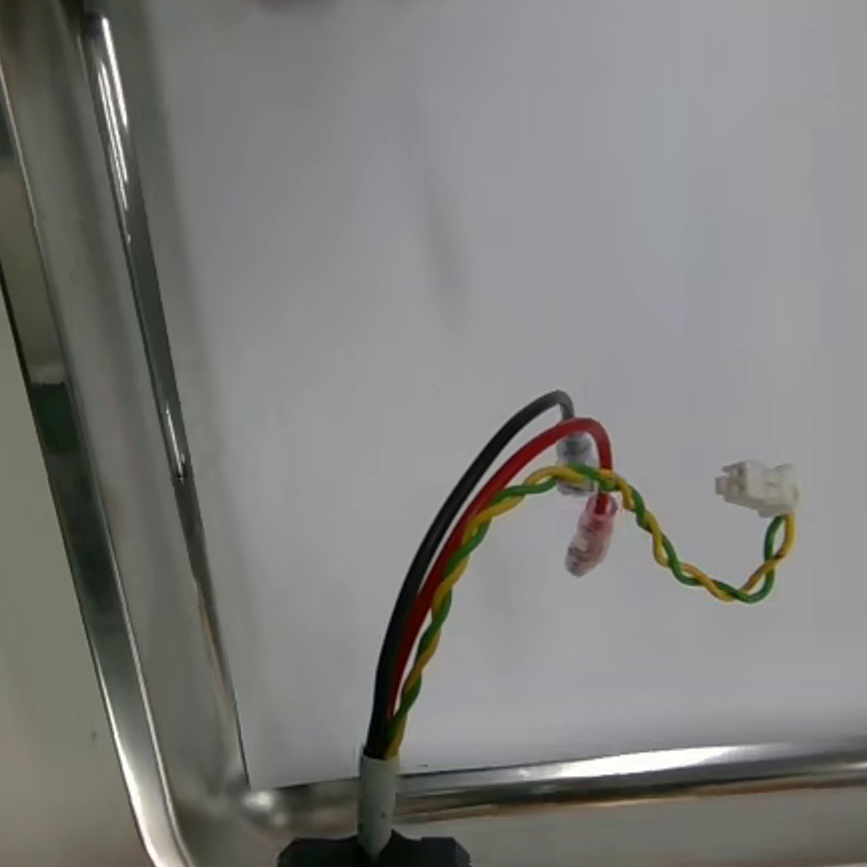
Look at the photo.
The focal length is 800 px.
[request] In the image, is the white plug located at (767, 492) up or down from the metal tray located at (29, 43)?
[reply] down
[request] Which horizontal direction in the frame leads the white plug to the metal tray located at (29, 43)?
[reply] left
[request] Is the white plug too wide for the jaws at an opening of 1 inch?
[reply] no
